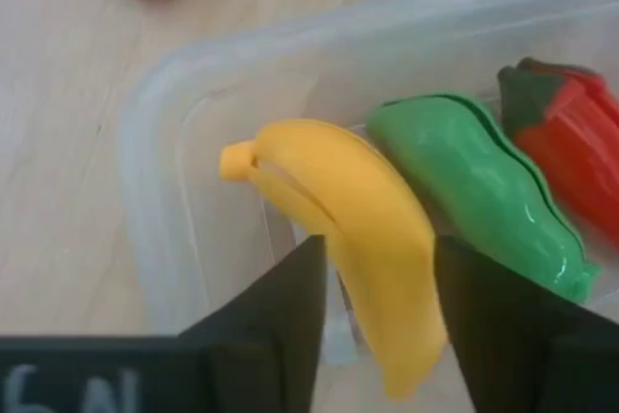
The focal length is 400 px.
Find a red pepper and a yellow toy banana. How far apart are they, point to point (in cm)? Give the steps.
Red pepper: pixel (570, 125), depth ≈ 11.7 cm
Yellow toy banana: pixel (315, 168), depth ≈ 11.2 cm
Offset across the image ≈ 7.6 cm
Depth offset = 11.7 − 11.2 = 0.5 cm
Total distance = √(offset across the image² + depth offset²) = √(7.6² + 0.5²) = 7.6 cm
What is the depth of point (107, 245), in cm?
14.8
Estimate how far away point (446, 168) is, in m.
0.117
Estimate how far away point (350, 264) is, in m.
0.115
